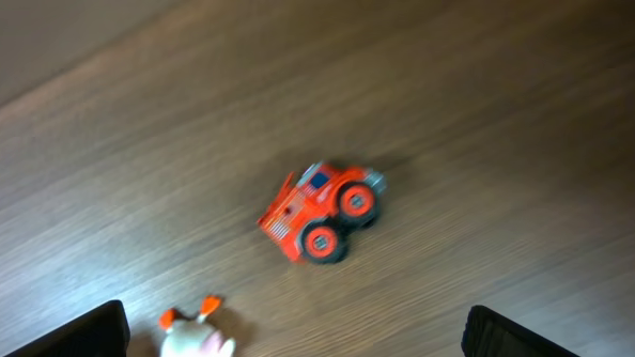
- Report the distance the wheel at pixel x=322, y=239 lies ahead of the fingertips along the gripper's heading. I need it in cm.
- around 17.1 centimetres
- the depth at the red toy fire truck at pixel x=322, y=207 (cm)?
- around 28.6 centimetres
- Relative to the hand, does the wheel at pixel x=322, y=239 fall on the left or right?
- right
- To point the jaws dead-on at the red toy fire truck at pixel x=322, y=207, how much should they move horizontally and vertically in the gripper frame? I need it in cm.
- right: 1.6 centimetres and down: 6.0 centimetres
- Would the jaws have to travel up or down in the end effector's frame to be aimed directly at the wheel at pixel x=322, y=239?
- down
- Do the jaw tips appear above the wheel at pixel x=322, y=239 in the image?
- no
